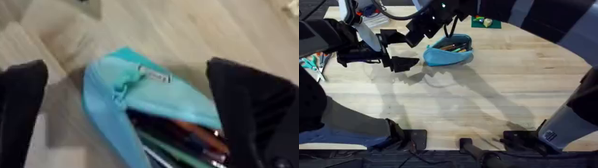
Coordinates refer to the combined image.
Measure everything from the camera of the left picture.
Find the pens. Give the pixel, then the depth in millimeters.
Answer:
[187, 150], 347 millimeters

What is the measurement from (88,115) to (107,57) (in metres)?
0.066

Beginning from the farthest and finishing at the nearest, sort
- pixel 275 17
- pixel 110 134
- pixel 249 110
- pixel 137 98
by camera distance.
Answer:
pixel 275 17, pixel 110 134, pixel 137 98, pixel 249 110

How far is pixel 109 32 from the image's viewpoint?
0.375 meters

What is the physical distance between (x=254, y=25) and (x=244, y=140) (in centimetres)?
28.4

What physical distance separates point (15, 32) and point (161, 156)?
19.6 cm

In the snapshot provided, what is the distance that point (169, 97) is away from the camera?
298 mm

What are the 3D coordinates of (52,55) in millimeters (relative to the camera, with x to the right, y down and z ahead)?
(-103, -30, 368)

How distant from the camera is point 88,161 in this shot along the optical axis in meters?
0.373

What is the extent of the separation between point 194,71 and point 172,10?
7.1 centimetres

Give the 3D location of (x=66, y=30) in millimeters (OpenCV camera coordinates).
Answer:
(-89, -57, 369)

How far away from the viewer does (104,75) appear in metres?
0.306

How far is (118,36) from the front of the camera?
376 mm

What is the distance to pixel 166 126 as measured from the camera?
0.344m

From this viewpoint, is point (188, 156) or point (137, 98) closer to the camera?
point (137, 98)

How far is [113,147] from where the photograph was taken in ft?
1.234

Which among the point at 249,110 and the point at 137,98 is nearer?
the point at 249,110

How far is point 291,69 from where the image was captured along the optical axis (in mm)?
398
